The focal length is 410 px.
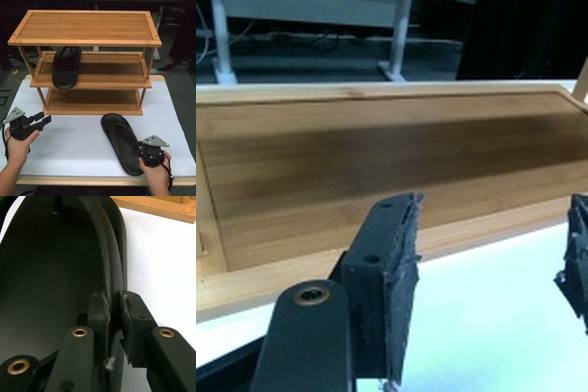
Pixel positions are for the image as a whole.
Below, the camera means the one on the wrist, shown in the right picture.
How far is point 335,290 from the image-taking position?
73 millimetres

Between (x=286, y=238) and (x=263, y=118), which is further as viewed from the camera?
(x=263, y=118)

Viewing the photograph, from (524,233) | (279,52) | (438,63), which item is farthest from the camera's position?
(438,63)

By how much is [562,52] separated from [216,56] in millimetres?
1464

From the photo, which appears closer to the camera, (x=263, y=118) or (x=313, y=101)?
(x=263, y=118)

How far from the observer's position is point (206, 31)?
195.9 centimetres

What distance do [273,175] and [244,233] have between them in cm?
5.8

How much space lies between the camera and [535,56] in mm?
1544

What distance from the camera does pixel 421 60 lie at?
2.323 m

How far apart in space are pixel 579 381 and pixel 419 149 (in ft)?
0.733

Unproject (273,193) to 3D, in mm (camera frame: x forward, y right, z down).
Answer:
(291, -78, -2)

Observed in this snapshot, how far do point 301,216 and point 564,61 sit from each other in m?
1.555

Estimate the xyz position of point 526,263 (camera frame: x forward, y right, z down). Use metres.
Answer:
(0.273, 0.092, 0.047)

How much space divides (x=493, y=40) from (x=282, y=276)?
62.82 inches

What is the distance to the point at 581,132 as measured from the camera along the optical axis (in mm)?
445

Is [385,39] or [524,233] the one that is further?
[385,39]

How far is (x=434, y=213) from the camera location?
295mm

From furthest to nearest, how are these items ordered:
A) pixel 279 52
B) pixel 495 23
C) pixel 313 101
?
pixel 279 52 → pixel 495 23 → pixel 313 101

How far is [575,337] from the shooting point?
229 millimetres

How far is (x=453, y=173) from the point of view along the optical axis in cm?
34.0

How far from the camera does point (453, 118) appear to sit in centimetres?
41.9

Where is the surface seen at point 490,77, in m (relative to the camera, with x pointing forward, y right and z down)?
(1.681, 0.408, -0.495)

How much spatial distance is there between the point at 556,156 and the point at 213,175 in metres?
0.295
